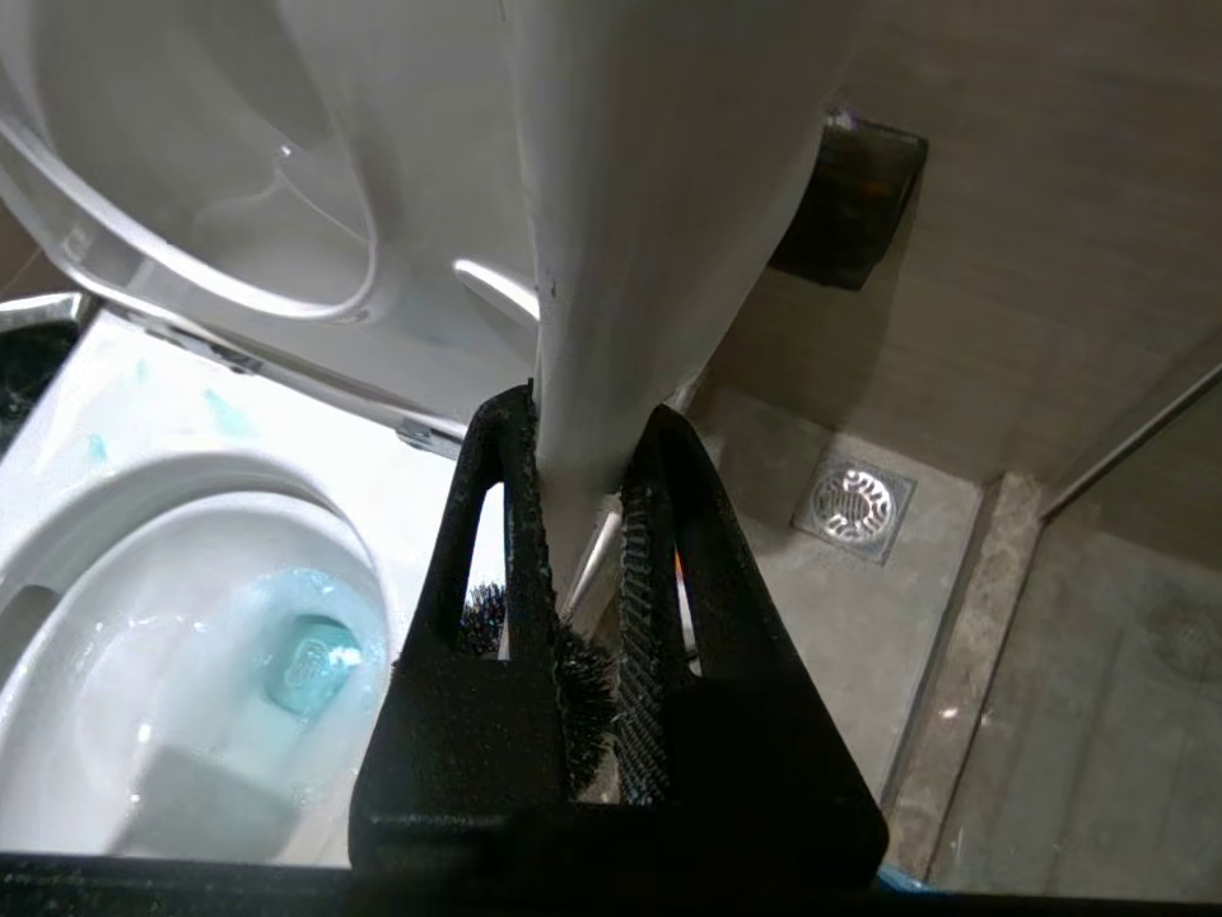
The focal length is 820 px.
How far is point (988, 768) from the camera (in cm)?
69.9
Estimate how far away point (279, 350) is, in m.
0.483
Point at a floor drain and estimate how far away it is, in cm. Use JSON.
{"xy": [857, 494], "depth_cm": 87.6}
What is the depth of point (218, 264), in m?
0.441
